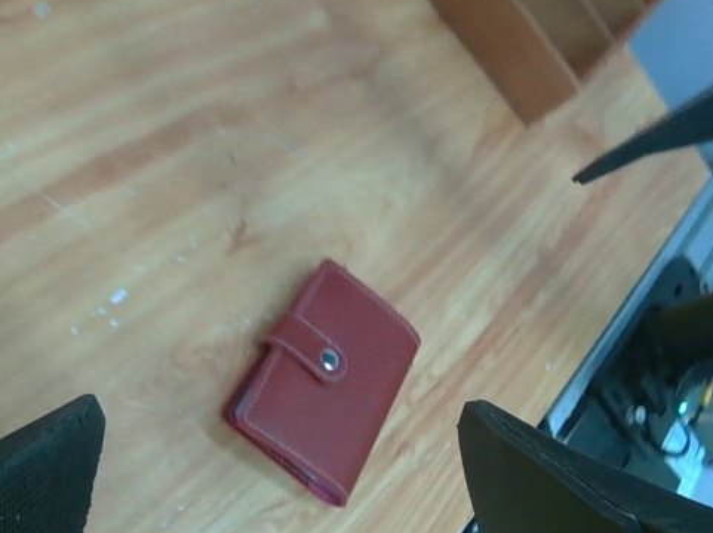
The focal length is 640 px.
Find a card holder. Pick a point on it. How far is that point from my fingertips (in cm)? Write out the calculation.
Where the fingertips would meet: at (280, 409), depth: about 14.9 cm
Card holder: at (310, 404), depth: about 30.1 cm
Ahead = object depth - fingertip depth = 30.1 - 14.9 = 15.2 cm
Right of the fingertips: about 1.3 cm
Down from the fingertips: about 1.7 cm
Total distance = sqrt(ahead^2 + right^2 + down^2) = sqrt(15.2^2 + 1.3^2 + 1.7^2) = 15.3 cm
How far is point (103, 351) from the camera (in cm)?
28.5
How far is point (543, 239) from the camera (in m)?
0.466
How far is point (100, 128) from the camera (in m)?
0.315
